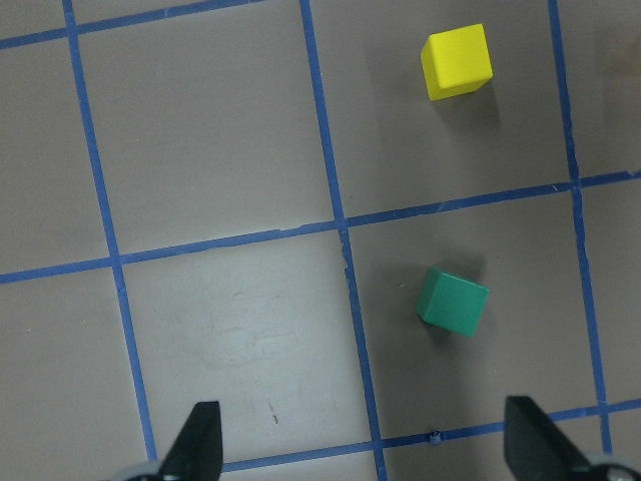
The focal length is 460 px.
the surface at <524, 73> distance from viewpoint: 46.6cm
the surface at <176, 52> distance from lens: 47.0cm
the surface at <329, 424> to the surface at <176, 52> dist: 41.5cm
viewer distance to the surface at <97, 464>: 49.9cm
